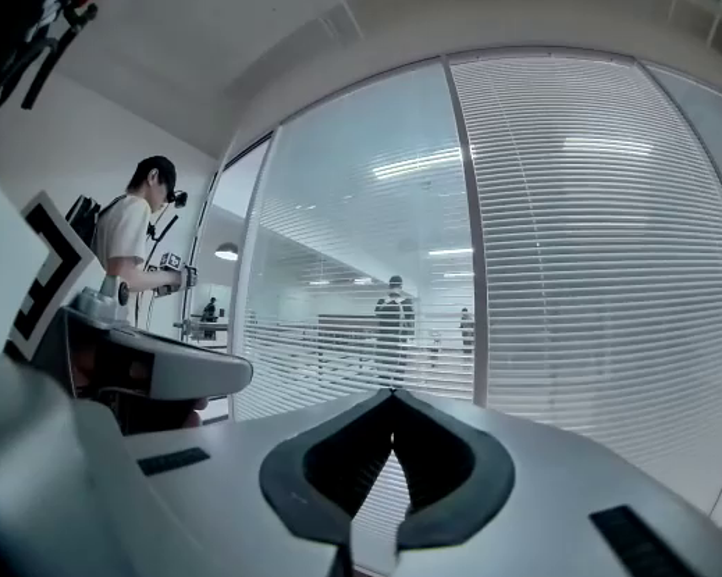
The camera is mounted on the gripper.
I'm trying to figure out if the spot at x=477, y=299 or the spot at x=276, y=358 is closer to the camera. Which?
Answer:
Pretty sure it's the spot at x=477, y=299.
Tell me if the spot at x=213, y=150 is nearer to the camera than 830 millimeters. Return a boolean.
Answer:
False
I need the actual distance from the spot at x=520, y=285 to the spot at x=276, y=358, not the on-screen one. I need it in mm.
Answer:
The distance is about 755 millimeters.
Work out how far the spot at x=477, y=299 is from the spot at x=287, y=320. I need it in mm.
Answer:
It's about 576 millimeters.
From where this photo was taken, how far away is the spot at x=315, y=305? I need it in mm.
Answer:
It's 639 millimeters away.
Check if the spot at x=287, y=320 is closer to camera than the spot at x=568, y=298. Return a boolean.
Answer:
False
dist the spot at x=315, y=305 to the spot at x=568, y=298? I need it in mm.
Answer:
I get 660 millimeters.
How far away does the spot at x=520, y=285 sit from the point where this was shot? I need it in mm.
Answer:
Approximately 379 millimeters.
